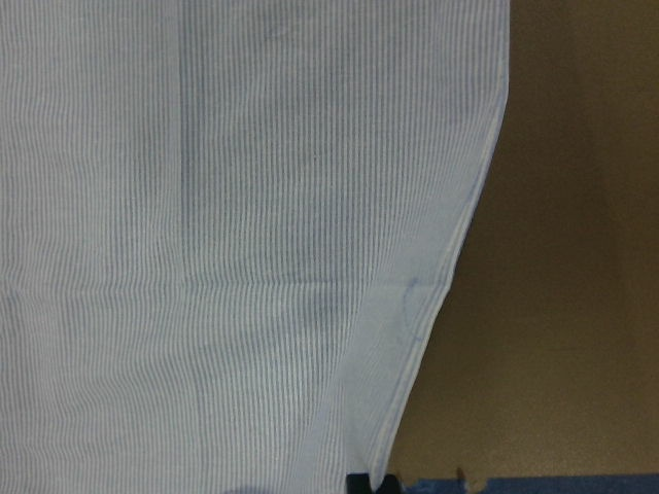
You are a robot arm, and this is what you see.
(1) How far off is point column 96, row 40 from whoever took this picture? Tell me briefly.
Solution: Somewhere near 23.4cm.
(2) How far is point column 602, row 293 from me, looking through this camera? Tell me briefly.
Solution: Roughly 20.9cm from the viewpoint.
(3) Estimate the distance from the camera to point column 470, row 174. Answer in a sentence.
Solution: It's about 21.1cm away.
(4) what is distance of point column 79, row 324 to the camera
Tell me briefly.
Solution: 24.4cm from the camera.
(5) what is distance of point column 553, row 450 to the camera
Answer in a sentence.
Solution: The depth is 21.7cm.
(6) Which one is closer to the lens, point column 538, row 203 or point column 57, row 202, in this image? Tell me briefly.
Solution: Going with point column 538, row 203.
